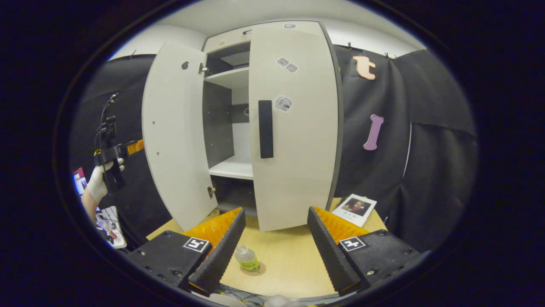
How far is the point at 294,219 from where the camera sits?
0.445 metres

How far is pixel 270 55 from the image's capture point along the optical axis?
0.270 meters

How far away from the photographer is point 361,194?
0.914 meters

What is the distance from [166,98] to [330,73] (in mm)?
505

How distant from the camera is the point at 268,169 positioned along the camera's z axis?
1.231 feet

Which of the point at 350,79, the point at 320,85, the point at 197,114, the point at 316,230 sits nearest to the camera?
the point at 316,230

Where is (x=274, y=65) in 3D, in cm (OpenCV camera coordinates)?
(0.3, -27.2, 28.3)

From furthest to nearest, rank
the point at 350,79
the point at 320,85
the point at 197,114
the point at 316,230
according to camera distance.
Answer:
the point at 350,79
the point at 197,114
the point at 320,85
the point at 316,230

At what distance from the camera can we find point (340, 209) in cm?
52.3

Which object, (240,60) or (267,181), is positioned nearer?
(267,181)

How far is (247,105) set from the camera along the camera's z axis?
692mm

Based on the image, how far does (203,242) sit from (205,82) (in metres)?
0.630

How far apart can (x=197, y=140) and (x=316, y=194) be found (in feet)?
1.614

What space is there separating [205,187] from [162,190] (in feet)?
0.788

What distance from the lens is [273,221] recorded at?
441 millimetres

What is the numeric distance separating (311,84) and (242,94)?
0.490 meters

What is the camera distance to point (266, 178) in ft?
1.256

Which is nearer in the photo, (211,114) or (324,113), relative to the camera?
(324,113)

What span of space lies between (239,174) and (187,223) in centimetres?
32.7

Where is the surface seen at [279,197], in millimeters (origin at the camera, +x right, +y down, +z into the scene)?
(21, 144, 408)

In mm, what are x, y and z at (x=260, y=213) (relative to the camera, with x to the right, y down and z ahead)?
(-44, 217, 422)

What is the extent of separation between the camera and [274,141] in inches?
13.84
